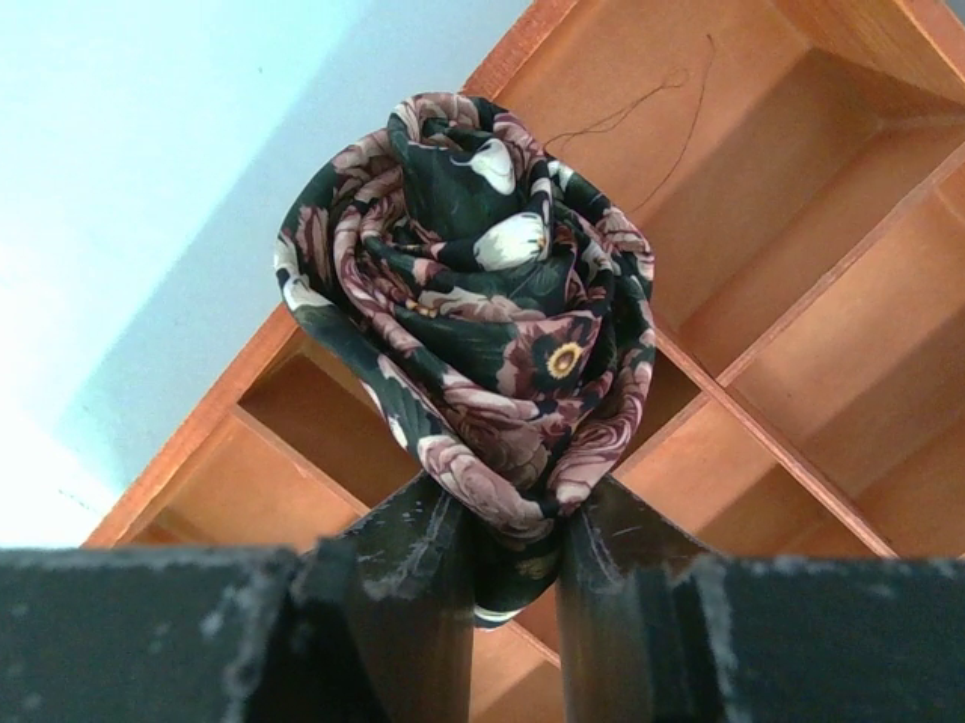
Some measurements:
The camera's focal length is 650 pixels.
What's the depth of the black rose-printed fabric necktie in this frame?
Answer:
approximately 10.7 cm
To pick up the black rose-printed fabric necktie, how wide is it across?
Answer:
approximately 5.5 cm
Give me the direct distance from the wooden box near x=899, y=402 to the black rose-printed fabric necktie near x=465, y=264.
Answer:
approximately 16.0 cm
